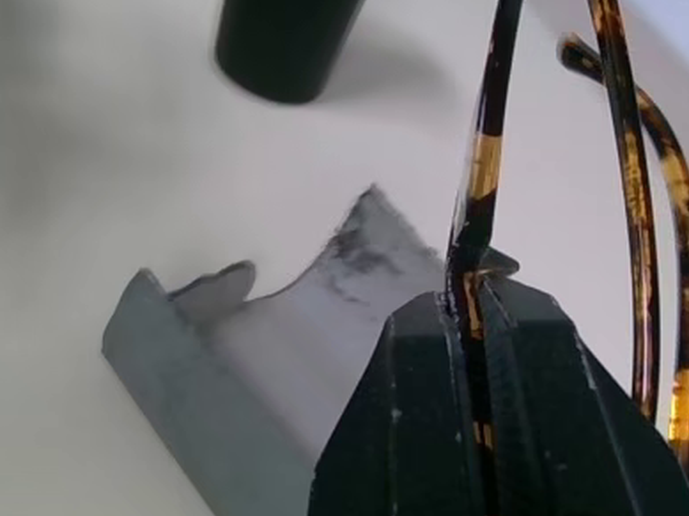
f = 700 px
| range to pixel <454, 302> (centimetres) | 8.6 |
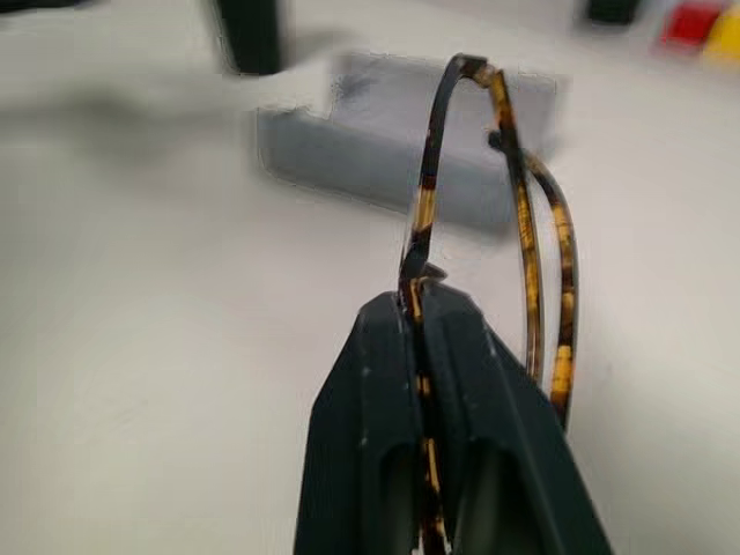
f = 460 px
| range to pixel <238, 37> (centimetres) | 38.0 |
